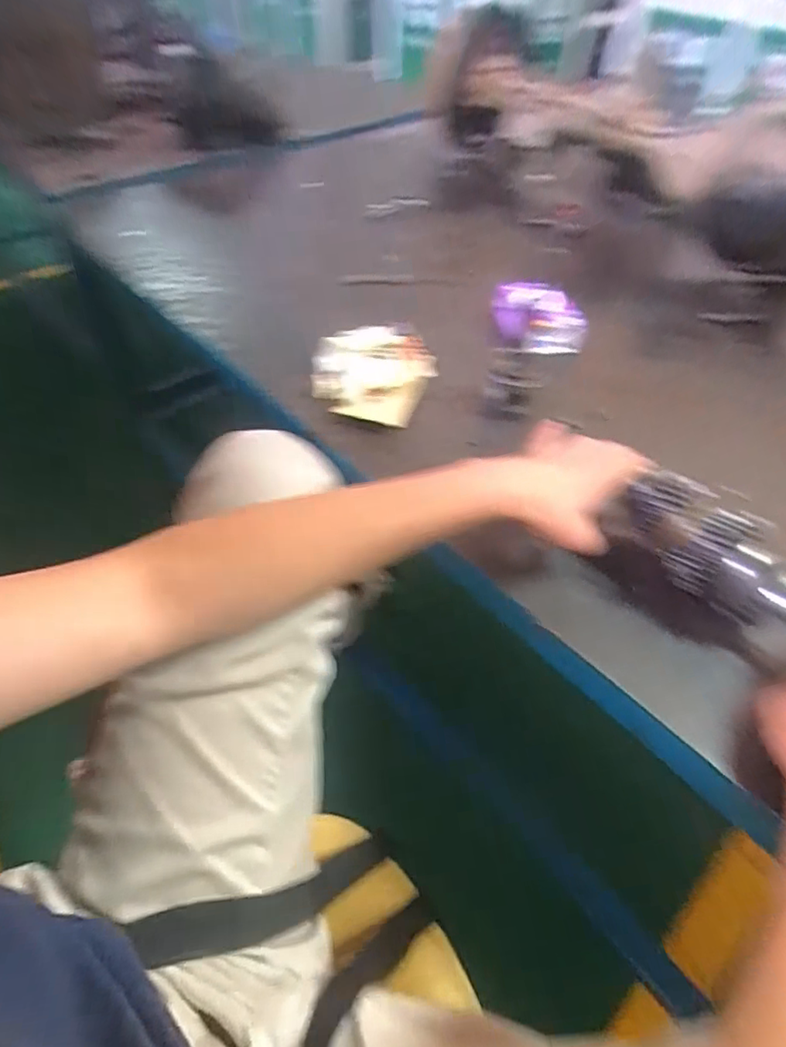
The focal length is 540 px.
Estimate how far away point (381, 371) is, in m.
0.598
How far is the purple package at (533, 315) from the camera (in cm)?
70.6
